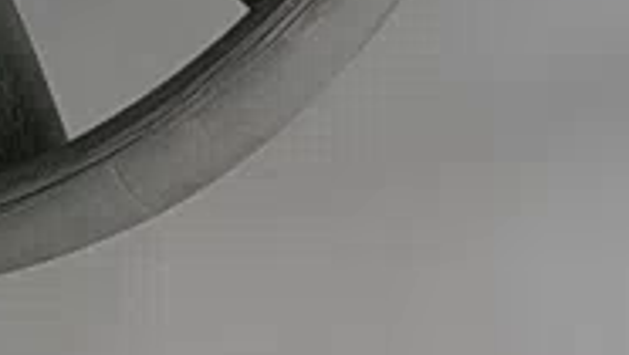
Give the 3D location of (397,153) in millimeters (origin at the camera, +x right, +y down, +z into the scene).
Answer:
(43, -12, 413)

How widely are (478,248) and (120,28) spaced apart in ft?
0.791

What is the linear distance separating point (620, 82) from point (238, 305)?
0.229 metres

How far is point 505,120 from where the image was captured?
411 mm

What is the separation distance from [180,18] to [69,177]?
33.6 cm

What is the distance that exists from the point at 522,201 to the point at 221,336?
0.579ft

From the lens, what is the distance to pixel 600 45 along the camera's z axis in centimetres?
41.2

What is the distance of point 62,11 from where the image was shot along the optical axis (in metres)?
0.442

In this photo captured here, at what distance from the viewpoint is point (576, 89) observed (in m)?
0.410

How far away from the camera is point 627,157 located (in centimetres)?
40.4

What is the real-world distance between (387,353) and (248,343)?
7.6 cm

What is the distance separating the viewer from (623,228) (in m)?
0.400

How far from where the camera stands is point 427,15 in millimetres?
421

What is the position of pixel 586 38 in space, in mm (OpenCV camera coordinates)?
(137, -70, 413)

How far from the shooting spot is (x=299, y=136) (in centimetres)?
41.9

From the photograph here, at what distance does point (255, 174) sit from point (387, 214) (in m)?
0.076

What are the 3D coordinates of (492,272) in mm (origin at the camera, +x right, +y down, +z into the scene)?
(91, 51, 401)

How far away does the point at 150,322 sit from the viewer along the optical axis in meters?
0.411
